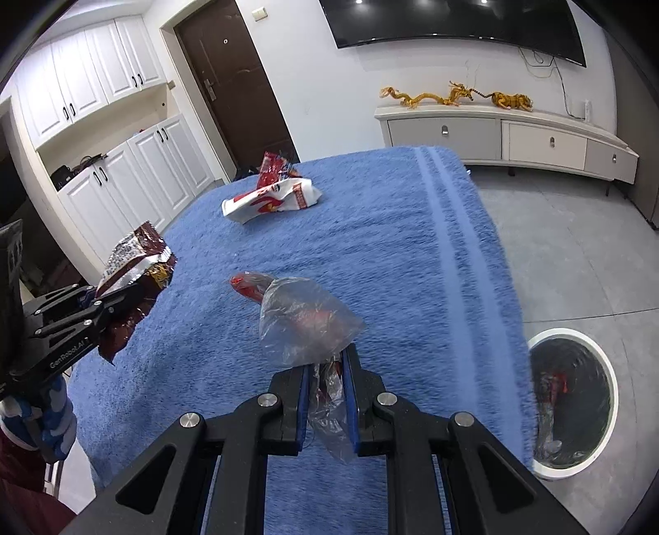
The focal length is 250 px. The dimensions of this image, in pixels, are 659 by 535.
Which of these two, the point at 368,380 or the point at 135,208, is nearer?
the point at 368,380

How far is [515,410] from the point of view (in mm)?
111

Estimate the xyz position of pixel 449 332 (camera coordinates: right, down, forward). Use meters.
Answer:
(0.088, 0.033, 0.164)

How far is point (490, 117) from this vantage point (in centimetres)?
82.8

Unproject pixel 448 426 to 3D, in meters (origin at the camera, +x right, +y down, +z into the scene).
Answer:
(0.039, 0.045, 0.066)

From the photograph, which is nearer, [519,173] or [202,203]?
[202,203]

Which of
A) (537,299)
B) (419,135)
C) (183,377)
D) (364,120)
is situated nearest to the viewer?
(183,377)

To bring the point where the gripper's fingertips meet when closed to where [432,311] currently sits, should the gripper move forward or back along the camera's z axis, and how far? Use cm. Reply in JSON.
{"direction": "forward", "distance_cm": 5.2}

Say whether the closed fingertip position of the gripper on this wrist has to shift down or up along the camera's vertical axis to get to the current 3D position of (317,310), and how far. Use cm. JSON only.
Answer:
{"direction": "up", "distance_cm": 2.6}

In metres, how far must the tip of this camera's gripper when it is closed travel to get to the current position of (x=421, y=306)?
0.095

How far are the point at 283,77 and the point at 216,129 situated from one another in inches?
49.02

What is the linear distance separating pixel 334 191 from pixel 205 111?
2.458m

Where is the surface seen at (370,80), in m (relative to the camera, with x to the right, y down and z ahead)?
(0.250, -1.171, 1.071)

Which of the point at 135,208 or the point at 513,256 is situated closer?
the point at 513,256

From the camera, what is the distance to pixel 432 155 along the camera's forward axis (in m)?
0.361

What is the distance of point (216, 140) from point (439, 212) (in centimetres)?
256.1

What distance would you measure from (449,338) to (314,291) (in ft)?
0.361

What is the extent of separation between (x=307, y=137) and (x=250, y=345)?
161.7cm

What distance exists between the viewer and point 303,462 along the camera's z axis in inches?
5.12

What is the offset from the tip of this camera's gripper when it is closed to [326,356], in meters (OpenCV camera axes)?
(-0.001, -0.007, -0.023)

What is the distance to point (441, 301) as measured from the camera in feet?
0.604

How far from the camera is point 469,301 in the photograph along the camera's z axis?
17.5 cm

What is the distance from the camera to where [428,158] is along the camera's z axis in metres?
0.356

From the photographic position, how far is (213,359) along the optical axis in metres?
0.207

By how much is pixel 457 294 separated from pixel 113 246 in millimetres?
2027

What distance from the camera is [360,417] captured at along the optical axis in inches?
2.83

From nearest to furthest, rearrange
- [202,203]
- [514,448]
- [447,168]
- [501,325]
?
[514,448]
[501,325]
[447,168]
[202,203]
